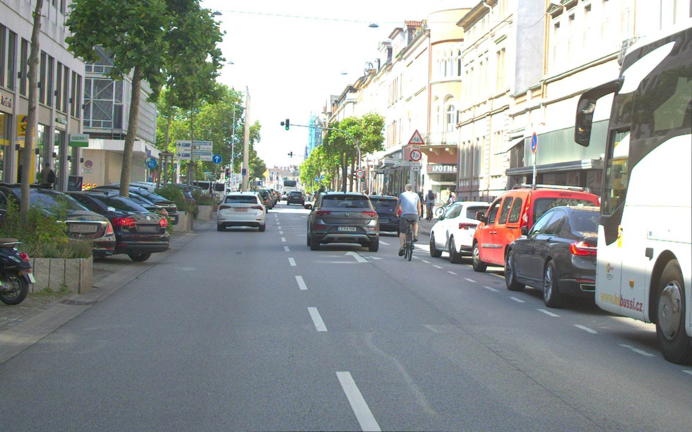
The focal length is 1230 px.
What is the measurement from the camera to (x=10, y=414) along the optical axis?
8.50 m

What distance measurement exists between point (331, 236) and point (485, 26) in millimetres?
44541

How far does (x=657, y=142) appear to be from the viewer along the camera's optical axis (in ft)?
42.5

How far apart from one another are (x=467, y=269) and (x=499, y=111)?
40.9 meters

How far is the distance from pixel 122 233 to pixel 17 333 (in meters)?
9.73

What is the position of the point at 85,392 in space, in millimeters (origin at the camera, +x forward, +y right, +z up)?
(9484, -1982, -1385)

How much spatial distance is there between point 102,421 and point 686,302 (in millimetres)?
5956

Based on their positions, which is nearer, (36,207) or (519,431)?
(519,431)

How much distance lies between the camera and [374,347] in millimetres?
12493

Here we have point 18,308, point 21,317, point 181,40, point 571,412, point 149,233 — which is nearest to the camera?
point 571,412

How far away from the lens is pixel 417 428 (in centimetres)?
816

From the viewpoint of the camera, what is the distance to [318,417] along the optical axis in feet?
28.4

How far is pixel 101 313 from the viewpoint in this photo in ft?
51.4

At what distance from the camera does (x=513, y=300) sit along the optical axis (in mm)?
18810

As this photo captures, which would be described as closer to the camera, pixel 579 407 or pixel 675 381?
pixel 579 407

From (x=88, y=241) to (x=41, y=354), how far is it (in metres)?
7.85

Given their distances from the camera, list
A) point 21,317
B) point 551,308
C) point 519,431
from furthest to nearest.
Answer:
1. point 551,308
2. point 21,317
3. point 519,431

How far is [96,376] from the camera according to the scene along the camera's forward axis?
10.4 meters

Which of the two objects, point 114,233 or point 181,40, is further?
point 181,40

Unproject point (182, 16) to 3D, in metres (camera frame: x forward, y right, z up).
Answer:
(30.88, -4.04, 4.86)

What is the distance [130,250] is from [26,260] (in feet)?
30.2

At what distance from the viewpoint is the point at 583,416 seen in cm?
866

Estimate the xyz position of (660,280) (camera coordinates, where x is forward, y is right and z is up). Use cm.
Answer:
(1252, 321, -69)
